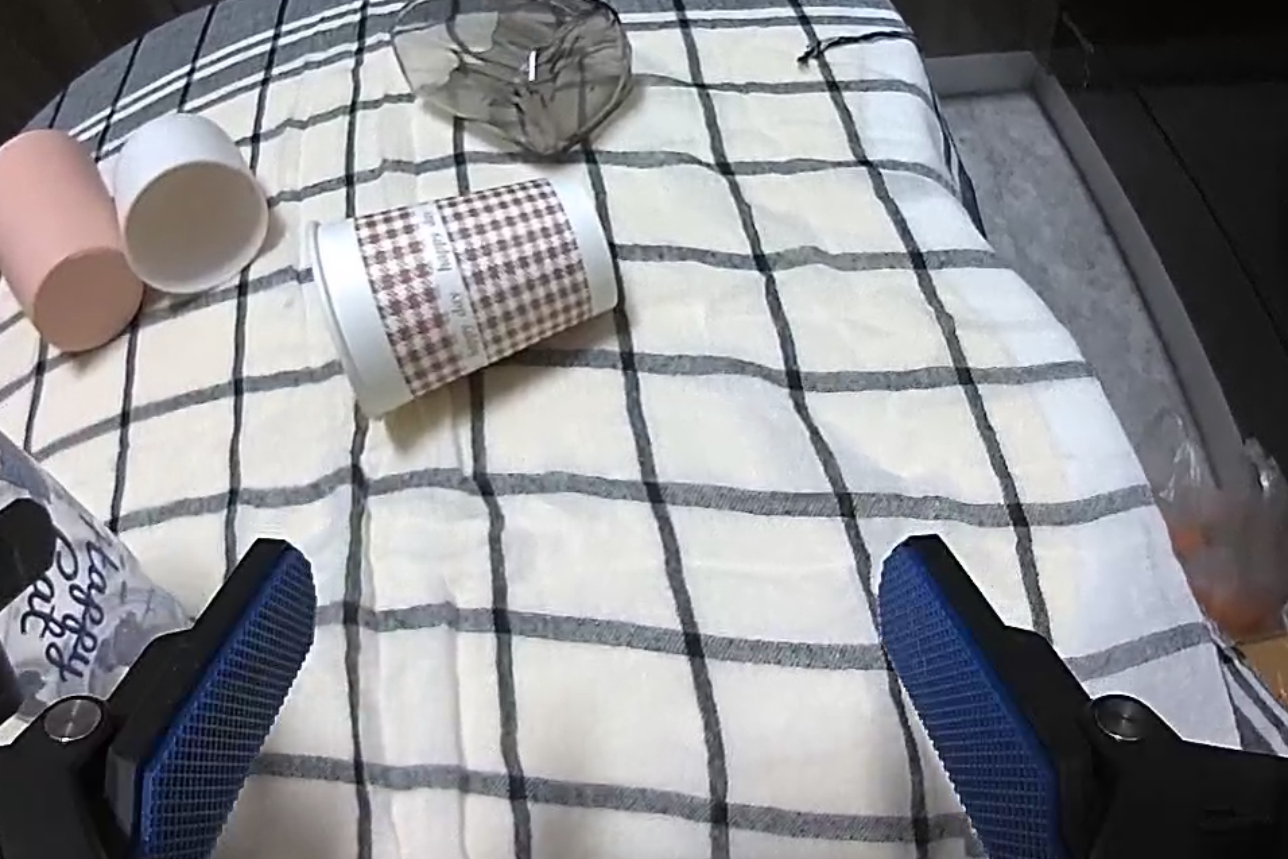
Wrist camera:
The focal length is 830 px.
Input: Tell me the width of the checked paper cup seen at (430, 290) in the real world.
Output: Around 2.2 in.
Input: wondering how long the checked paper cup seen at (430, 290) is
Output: Around 3.6 in.
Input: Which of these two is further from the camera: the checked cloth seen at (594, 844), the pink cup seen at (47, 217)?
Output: The pink cup.
